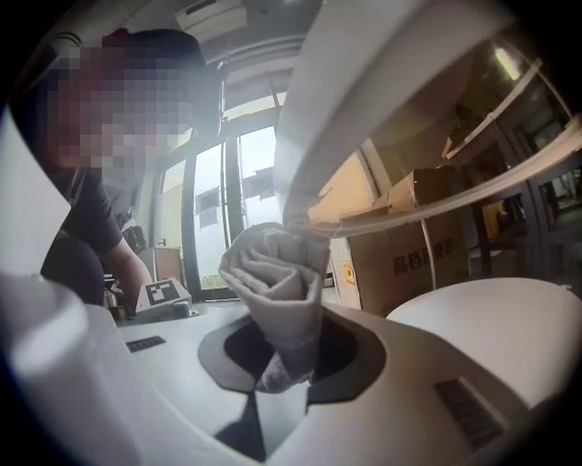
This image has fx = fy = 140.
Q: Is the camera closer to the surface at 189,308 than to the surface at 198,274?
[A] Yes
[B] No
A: [A] Yes
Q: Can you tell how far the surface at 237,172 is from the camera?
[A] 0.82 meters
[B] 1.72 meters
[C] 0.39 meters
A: [B] 1.72 meters
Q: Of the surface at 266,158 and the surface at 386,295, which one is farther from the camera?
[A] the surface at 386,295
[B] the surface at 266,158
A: [B] the surface at 266,158
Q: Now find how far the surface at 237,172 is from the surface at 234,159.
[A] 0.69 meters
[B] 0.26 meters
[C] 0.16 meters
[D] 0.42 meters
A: [B] 0.26 meters
